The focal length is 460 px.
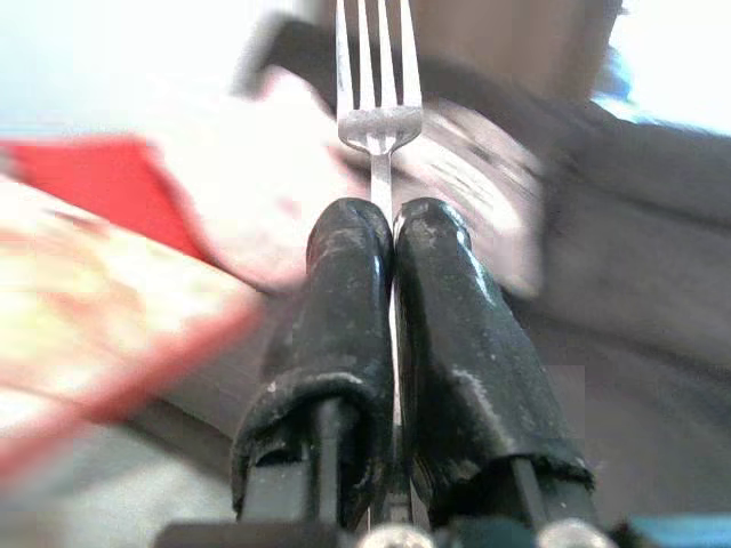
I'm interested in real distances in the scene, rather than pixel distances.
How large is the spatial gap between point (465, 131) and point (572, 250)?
299 mm

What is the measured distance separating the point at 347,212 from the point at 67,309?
0.703 feet

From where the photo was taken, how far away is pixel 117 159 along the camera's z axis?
94.6 centimetres

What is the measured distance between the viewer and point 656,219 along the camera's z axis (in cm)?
81.9

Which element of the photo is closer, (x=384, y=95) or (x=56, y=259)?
(x=384, y=95)

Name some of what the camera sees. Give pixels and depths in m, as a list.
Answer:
- fork (380, 126): 0.119 m

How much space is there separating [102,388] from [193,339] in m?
0.056

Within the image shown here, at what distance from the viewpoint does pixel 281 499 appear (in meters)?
0.062

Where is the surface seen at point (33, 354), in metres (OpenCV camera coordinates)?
(-0.148, 0.037, 0.205)

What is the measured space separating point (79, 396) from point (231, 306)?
4.19 inches

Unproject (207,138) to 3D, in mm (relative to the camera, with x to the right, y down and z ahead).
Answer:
(-307, -268, 910)

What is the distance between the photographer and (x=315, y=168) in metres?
0.919

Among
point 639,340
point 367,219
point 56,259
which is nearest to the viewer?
point 367,219

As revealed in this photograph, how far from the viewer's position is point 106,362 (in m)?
0.212

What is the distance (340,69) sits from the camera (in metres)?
0.128

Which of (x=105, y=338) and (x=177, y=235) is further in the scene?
(x=177, y=235)

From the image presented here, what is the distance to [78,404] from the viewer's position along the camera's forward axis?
7.92 inches

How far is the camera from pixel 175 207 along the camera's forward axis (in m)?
0.970
